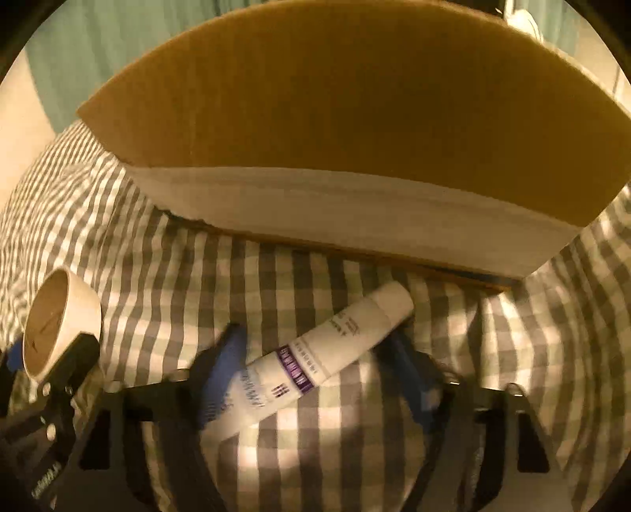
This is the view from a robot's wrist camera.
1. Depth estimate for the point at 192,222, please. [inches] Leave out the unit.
5.3
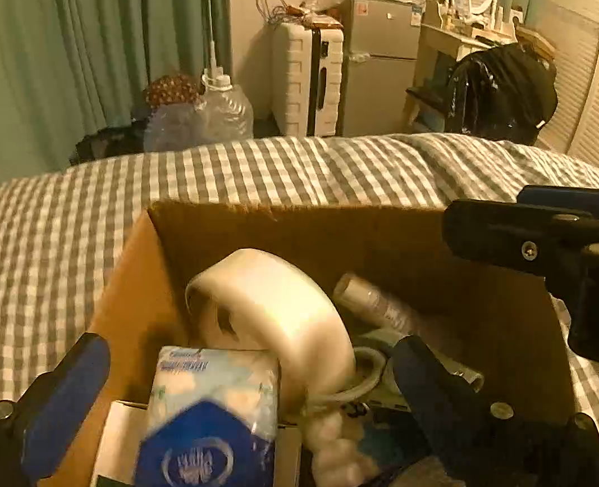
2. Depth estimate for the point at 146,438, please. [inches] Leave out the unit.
4.2
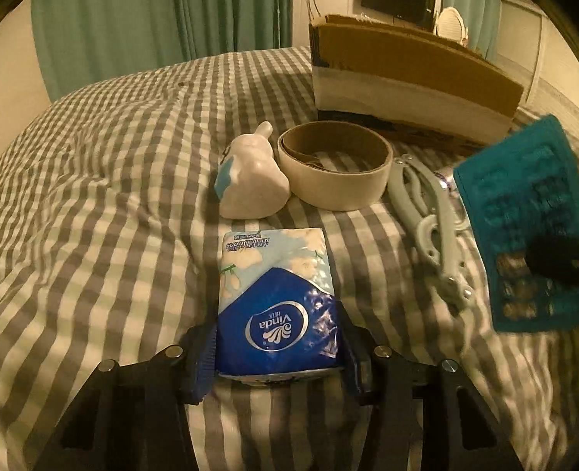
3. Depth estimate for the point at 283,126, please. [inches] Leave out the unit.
8.7
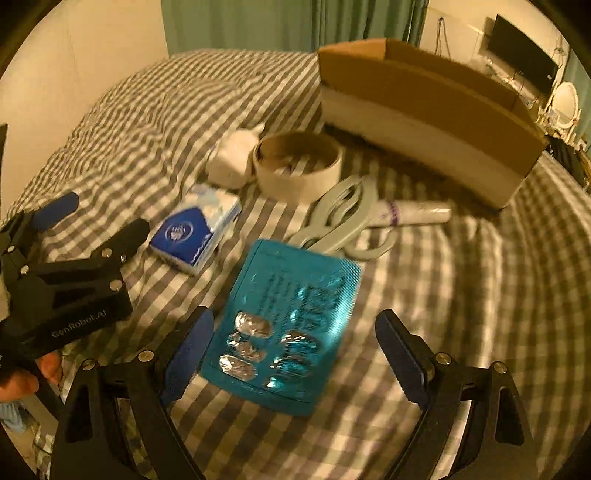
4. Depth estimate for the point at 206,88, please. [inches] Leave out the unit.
10.1
